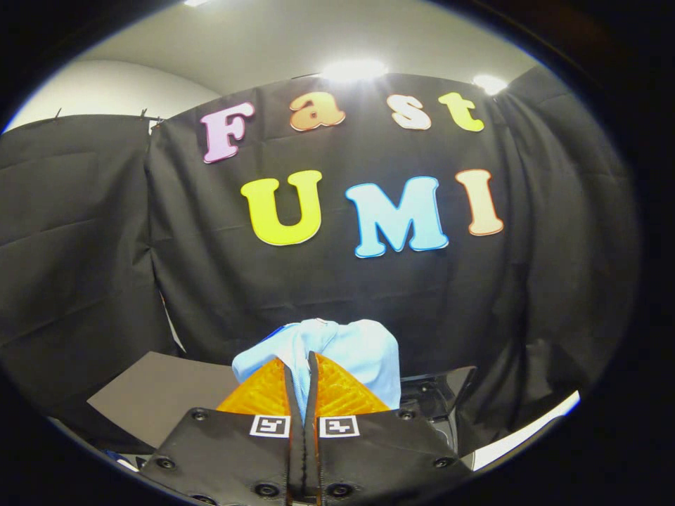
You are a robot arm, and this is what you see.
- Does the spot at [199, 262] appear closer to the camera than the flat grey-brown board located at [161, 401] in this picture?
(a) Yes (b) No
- (b) No
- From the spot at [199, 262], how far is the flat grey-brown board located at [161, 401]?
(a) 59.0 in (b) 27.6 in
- (b) 27.6 in
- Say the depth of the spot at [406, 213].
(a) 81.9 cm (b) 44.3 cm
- (a) 81.9 cm
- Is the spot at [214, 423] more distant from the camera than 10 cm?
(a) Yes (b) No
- (b) No
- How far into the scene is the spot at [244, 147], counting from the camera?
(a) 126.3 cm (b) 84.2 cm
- (b) 84.2 cm
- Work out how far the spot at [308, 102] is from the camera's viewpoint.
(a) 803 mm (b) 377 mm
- (a) 803 mm
